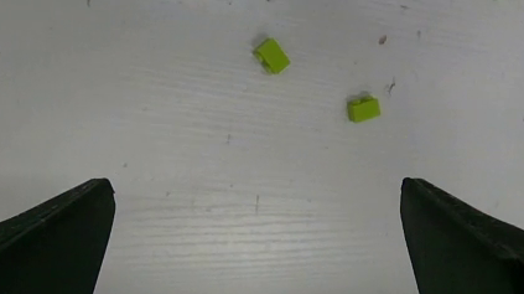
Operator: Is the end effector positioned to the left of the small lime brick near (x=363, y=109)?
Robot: yes
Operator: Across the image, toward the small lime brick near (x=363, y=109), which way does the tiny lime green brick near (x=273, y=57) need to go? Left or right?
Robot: right
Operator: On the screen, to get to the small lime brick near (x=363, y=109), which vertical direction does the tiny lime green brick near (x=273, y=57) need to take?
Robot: down
